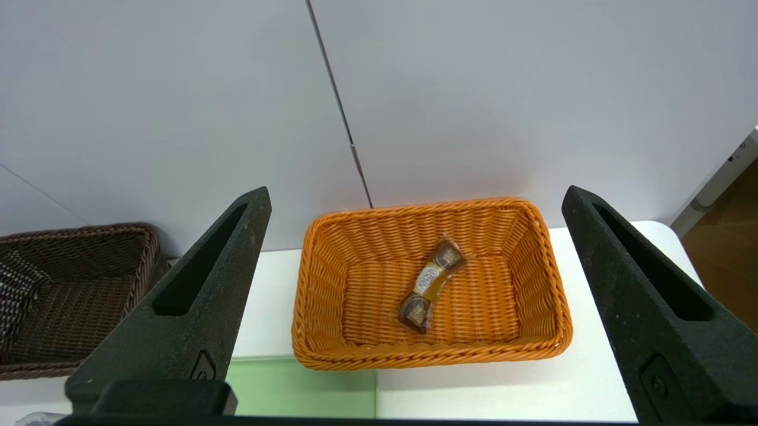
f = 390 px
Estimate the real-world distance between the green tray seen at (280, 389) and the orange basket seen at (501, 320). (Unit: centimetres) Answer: Approximately 28.6 centimetres.
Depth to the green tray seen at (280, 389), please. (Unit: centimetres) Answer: Approximately 47.5 centimetres.
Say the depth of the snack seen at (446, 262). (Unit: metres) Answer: Approximately 0.479 metres.
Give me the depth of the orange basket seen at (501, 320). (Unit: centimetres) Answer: Approximately 47.1 centimetres.
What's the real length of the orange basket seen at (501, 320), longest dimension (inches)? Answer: Approximately 11.6 inches.
